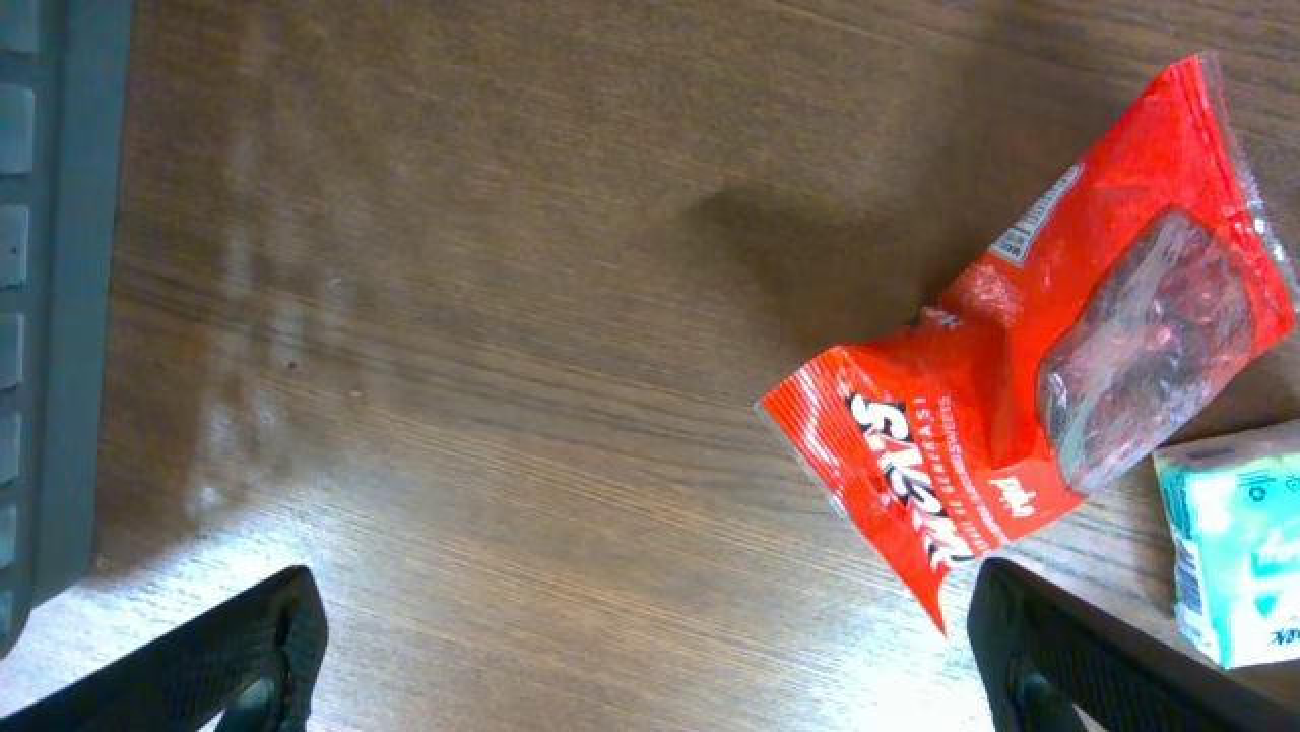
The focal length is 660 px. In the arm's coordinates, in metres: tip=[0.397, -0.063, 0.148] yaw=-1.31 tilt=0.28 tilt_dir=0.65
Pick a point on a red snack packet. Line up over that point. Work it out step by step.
Red snack packet: at (963, 423)
Going straight down, the gripper lands at: (694, 377)
Error right in the picture ≈ 0.078 m
Error up in the picture ≈ 0.001 m
Picture right, in the arm's axes = (cos(yaw), sin(yaw)) = (cos(-1.31), sin(-1.31)) = (0.258, -0.966)
Picture up, in the arm's axes = (-sin(yaw), cos(yaw)) = (0.966, 0.258)
Move = error right × picture right + error up × picture up = 0.078 × (0.258, -0.966) + 0.001 × (0.966, 0.258) = (0.021, -0.075) m
Goal = tip + move = (0.397, -0.063) + (0.021, -0.075) = (0.418, -0.138) m
Length of the move = √(0.021² + (-0.075)²) = 0.078 m
Already lined up (within 0.02 m)? 0.078 ≥ 0.02, so no
